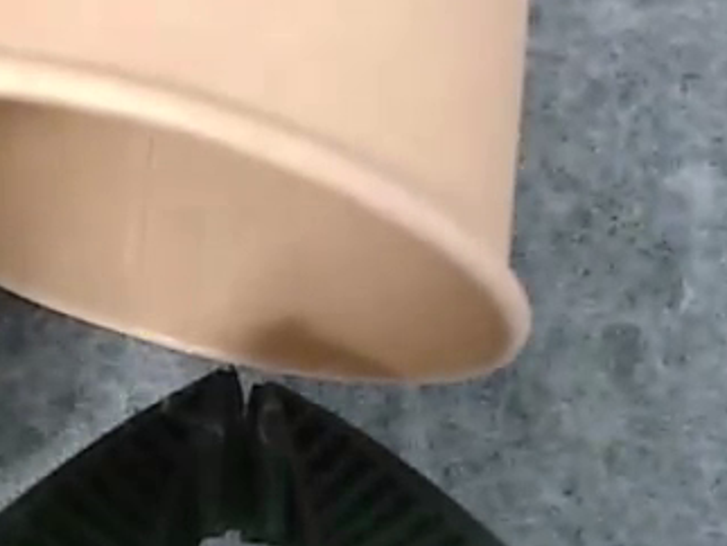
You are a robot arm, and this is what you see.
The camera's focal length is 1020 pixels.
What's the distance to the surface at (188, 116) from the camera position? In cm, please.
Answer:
7.3
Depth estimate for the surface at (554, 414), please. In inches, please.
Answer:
5.8
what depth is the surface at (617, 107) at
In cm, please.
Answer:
15.5
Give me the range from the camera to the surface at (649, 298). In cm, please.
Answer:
15.2
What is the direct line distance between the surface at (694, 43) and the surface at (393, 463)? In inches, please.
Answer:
3.4
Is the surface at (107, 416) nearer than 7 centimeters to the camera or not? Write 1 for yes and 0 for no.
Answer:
0
